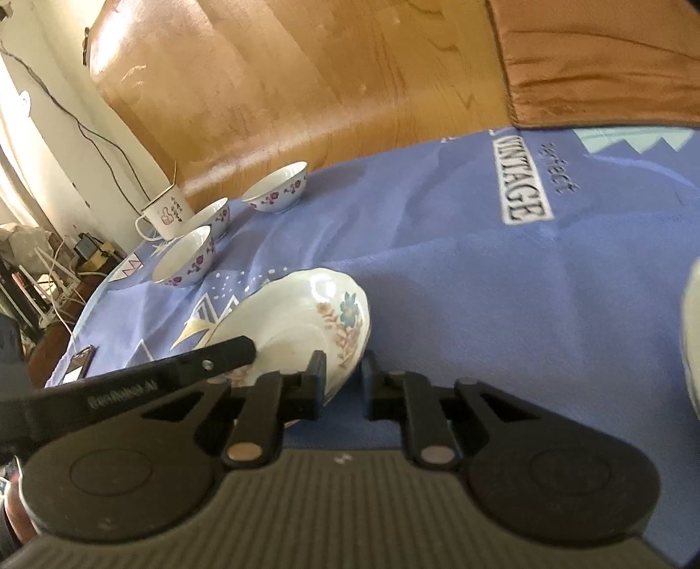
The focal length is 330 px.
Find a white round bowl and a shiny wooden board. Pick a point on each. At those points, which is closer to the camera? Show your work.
White round bowl: pixel (280, 188), depth: about 35.7 cm
Shiny wooden board: pixel (234, 89), depth: about 47.3 cm
Compare the depths: 35.7 < 47.3
Answer: white round bowl
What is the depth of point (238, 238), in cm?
37.8
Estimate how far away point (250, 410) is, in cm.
7.2
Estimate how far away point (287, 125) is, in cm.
49.9
